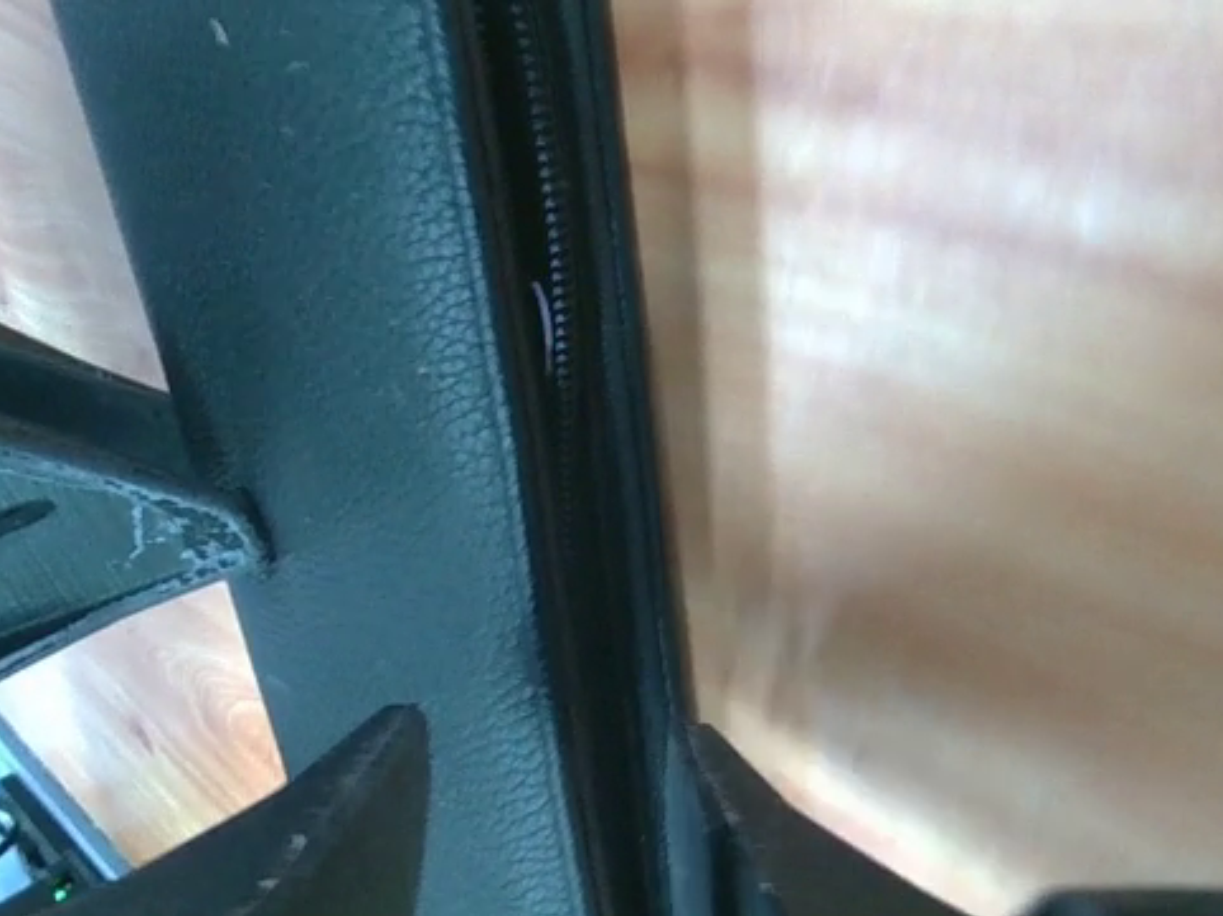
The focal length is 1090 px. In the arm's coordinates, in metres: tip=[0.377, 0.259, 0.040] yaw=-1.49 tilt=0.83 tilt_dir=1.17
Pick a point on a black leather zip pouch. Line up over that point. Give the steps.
Black leather zip pouch: at (356, 150)
Going straight down, the gripper lands at: (605, 697)
Gap right in the image ≈ -0.033 m
Gap up in the image ≈ 0.072 m
Image right, in the arm's axes = (cos(yaw), sin(yaw)) = (cos(-1.49), sin(-1.49)) = (0.081, -0.997)
Image up, in the arm's axes = (-sin(yaw), cos(yaw)) = (0.997, 0.081)
Move = gap right * image right + gap up * image up = -0.033 * (0.081, -0.997) + 0.072 * (0.997, 0.081) = (0.069, 0.039) m
Goal = tip + move = (0.377, 0.259) + (0.069, 0.039) = (0.446, 0.298) m
Distance to move = sqrt(0.069^2 + 0.039^2) = 0.079 m
Lined up already (within 0.02 m)? 0.079 >= 0.02, so no
